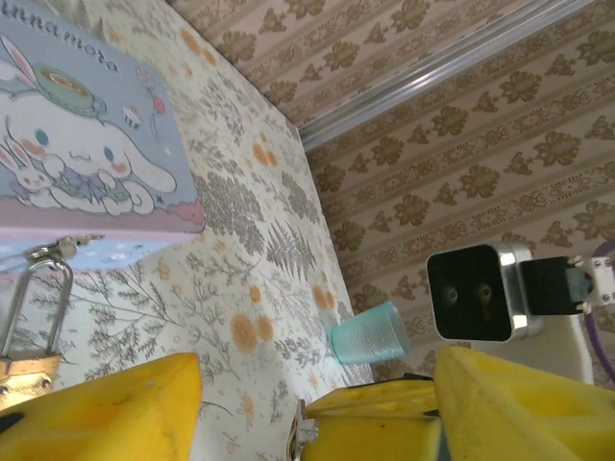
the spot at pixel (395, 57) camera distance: 73.1cm
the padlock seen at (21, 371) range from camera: 17.4cm
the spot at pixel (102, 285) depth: 25.1cm
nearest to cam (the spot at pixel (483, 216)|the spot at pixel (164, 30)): The spot at pixel (164, 30)
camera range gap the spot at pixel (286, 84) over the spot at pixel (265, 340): 32.4cm
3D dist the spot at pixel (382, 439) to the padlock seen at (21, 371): 17.1cm
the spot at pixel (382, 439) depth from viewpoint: 10.4cm
